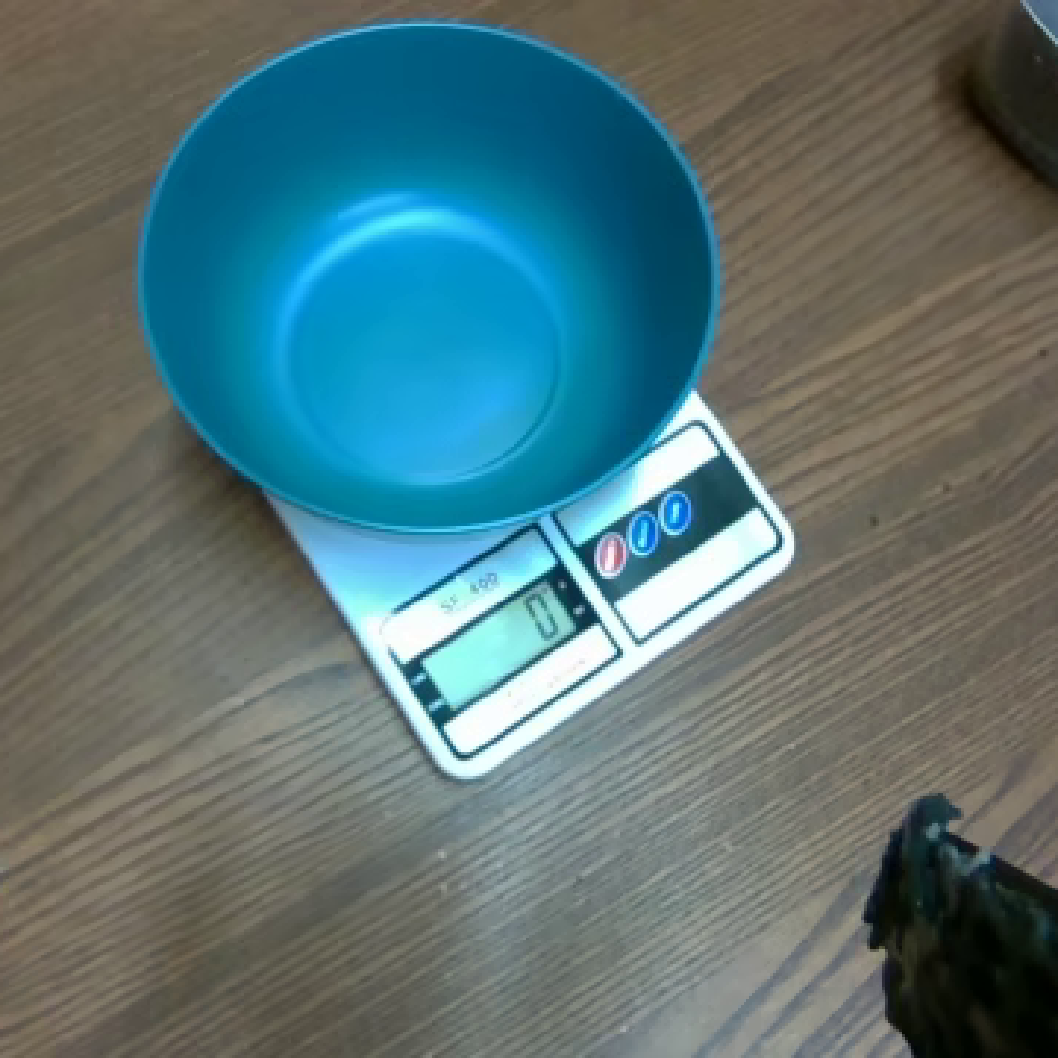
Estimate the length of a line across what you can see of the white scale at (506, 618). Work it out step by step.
Physical size ~ 15.2 cm
Edge pixels: (362, 649), (718, 426)
Size in pixels = sqrt((718 - 362)**2 + (649 - 426)**2) = 420 px
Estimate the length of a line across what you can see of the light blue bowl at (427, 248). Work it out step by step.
Physical size ~ 16.7 cm
Edge pixels: (139, 277), (718, 277)
Size in pixels = 718 - 139 = 579 px
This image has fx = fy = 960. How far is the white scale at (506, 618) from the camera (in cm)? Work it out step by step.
Depth = focal length * physical size / size in pixels = 960 * 15.2 / 420 = 34.7 cm
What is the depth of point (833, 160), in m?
0.409
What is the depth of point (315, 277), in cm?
33.9
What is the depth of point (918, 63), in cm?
42.5
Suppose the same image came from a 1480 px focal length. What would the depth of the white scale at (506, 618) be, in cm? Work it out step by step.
Depth = focal length * physical size / size in pixels = 1480 * 15.2 / 420 = 53.6 cm
